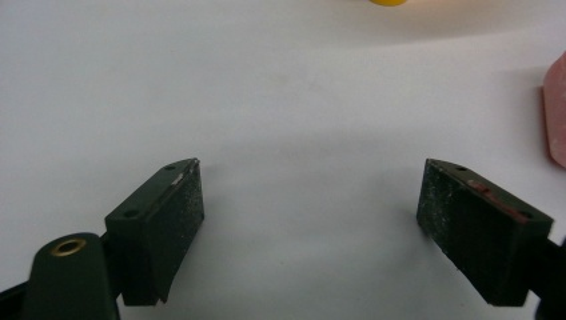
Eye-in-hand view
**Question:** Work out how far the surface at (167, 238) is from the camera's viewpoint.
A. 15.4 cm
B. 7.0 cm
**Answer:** B. 7.0 cm

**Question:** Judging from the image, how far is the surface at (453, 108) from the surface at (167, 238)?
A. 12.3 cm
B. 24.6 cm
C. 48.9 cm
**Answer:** A. 12.3 cm

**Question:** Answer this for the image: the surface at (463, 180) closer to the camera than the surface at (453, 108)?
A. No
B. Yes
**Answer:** B. Yes

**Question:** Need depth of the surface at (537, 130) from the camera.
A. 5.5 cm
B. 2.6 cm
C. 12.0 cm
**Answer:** C. 12.0 cm

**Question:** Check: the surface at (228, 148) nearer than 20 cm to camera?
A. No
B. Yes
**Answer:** B. Yes

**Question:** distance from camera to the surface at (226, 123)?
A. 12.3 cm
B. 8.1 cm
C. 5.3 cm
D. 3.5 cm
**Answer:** A. 12.3 cm

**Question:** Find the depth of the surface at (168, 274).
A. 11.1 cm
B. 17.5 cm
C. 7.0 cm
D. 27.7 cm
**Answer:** C. 7.0 cm

